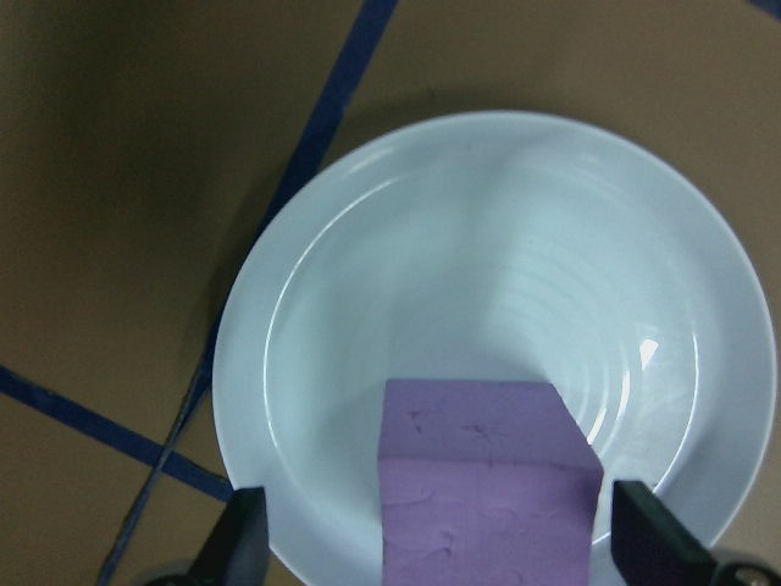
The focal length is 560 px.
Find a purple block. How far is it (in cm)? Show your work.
Location: (483, 484)
Edges: (380, 482), (601, 482)
Size in the image = 601 − 380 = 221 px
Actual size ≈ 6.0 cm
Distance from the camera = focal length × actual size ÷ size in the image = 560 × 6.0 ÷ 221 = 15.2 cm
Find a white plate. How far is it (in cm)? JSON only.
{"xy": [488, 244], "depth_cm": 19.9}
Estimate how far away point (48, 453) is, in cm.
22.3
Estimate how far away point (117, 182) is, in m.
0.201
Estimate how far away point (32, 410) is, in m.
0.219
